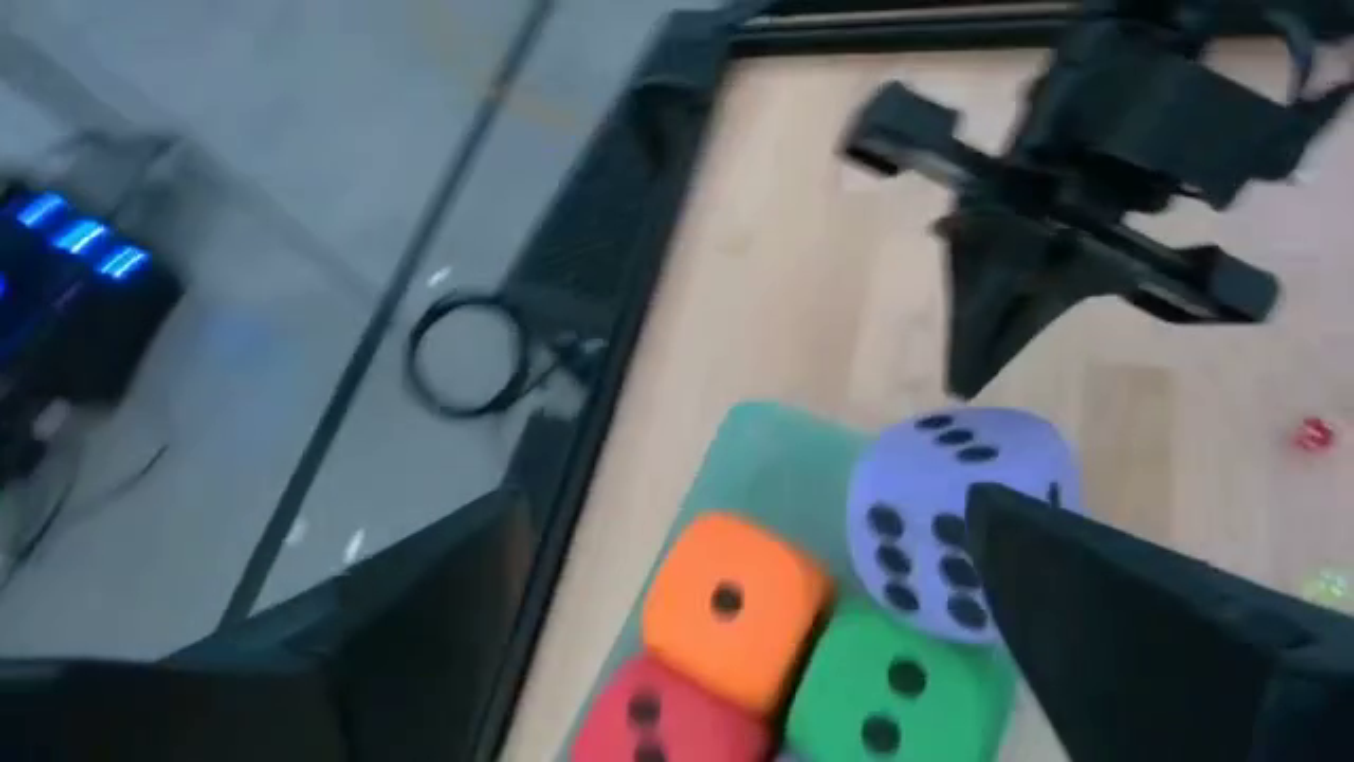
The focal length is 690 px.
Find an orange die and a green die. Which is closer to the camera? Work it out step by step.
Orange die: pixel (741, 591), depth ≈ 33.6 cm
Green die: pixel (904, 695), depth ≈ 29.8 cm
Compare the depths: 29.8 < 33.6
Closer to the camera: green die
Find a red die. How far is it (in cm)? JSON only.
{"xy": [656, 720], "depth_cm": 32.1}
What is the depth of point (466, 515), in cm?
9.2
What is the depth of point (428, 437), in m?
1.64
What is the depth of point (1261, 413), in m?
0.38
